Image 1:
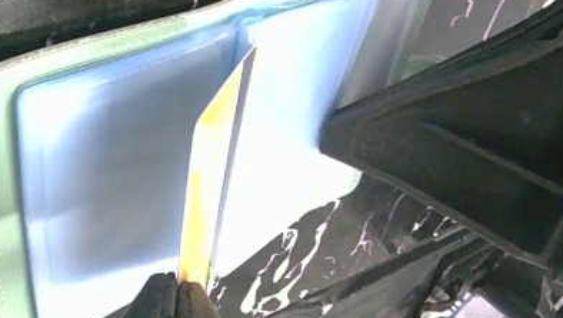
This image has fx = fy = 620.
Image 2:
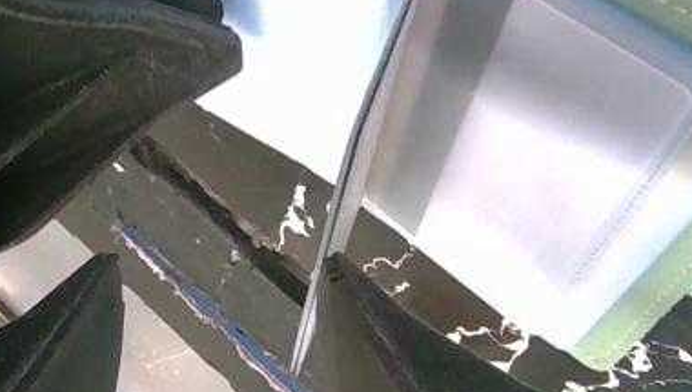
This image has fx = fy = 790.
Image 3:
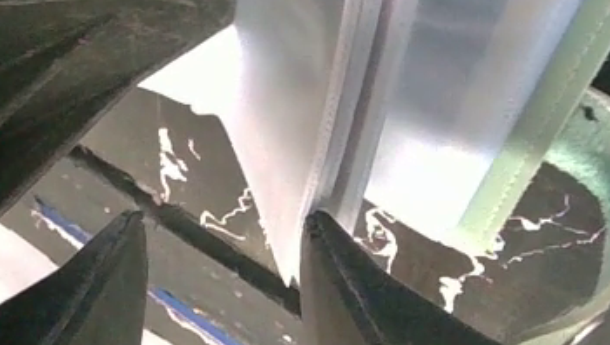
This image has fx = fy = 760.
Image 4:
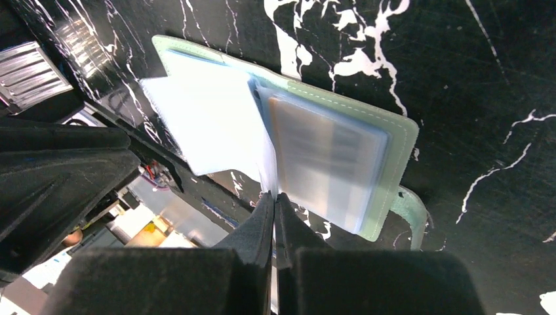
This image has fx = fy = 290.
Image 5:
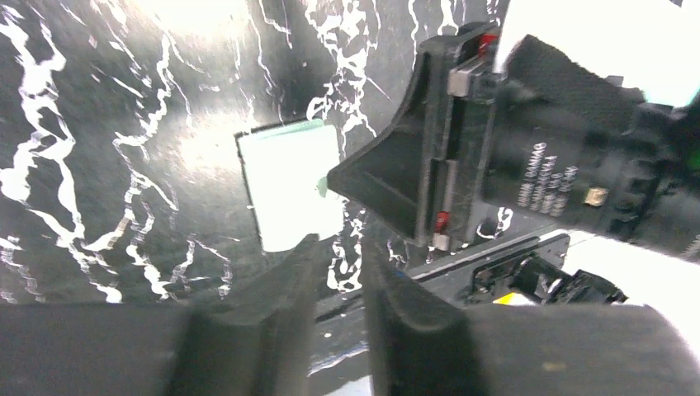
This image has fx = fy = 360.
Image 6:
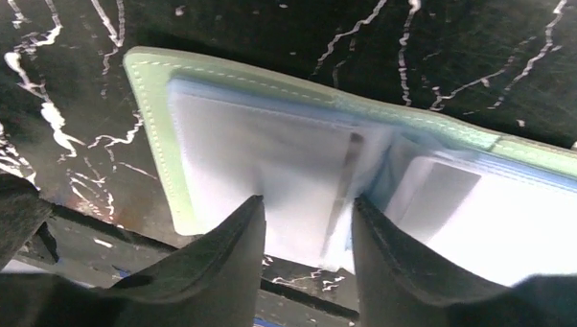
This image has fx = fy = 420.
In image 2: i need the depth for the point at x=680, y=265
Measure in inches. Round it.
7
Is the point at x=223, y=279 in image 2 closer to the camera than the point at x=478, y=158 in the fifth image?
no
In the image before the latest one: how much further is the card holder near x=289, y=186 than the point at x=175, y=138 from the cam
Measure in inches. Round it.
2
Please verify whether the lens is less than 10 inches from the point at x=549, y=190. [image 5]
yes
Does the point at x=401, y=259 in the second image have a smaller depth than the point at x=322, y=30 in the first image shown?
no
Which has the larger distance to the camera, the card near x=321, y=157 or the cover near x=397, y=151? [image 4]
card
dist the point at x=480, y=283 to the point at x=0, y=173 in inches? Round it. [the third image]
5
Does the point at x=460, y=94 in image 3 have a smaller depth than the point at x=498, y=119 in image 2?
yes
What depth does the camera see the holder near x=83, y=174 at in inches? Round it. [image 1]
6
